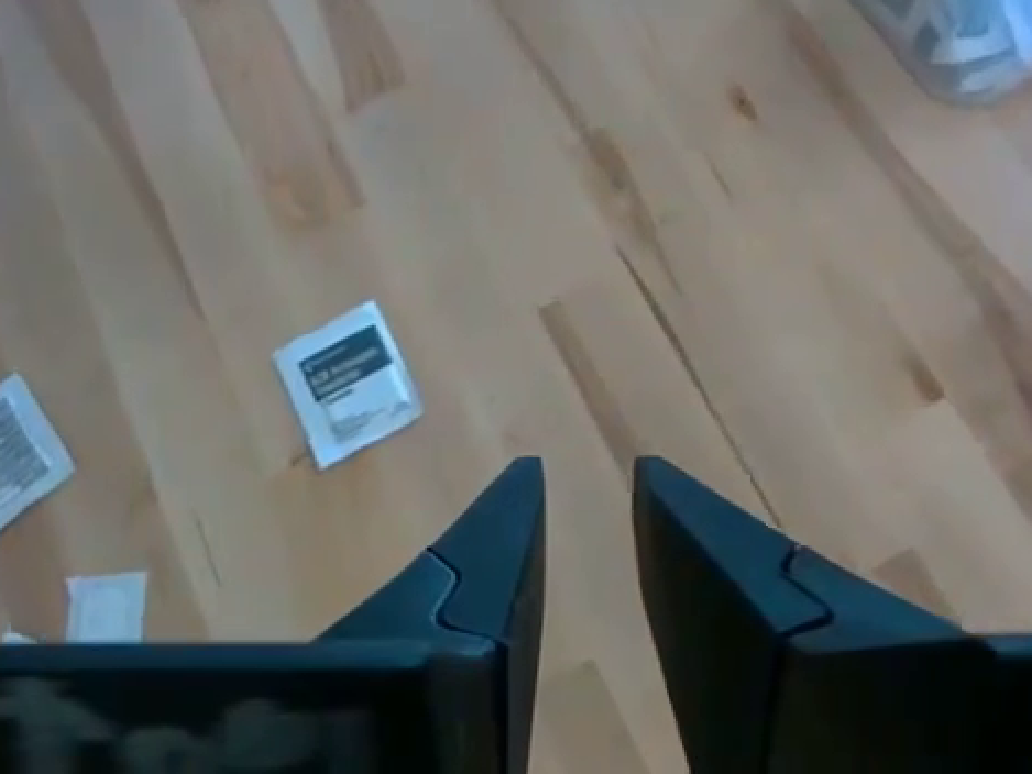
After a quarter turn to the left, which edge would the narrow white strip packet near [346, 377] be closer to, the bottom or top?
bottom
Would panning the wrist camera slightly left bring the narrow white strip packet near [346, 377] nearer the image centre?
yes
